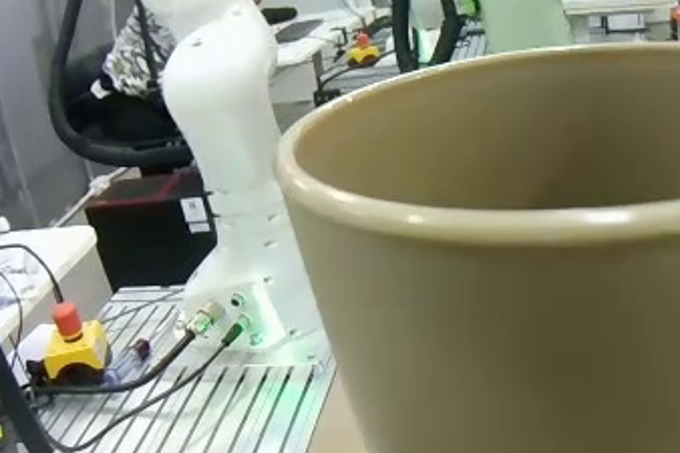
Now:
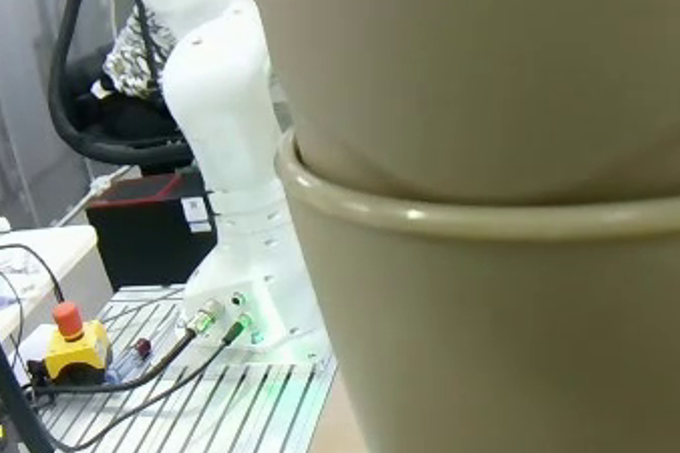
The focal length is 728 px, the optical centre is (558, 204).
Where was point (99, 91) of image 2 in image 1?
[99, 91]
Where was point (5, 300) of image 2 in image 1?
[4, 301]
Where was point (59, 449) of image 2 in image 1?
[58, 450]
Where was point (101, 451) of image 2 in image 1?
[100, 452]
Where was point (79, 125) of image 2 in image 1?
[78, 126]
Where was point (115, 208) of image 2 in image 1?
[114, 208]
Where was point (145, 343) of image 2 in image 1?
[145, 343]
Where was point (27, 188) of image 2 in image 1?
[26, 188]
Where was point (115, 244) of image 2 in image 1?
[114, 245]
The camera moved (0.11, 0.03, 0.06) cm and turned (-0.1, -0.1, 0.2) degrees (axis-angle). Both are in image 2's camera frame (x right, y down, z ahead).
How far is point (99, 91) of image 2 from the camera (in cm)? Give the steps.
Same point in image 1: (99, 91)
Lens distortion: too large to triangulate
Depth ≈ 259.7 cm
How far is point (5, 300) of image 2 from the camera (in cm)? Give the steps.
Same point in image 1: (4, 301)
Lens distortion: too large to triangulate
Depth ≈ 77.7 cm
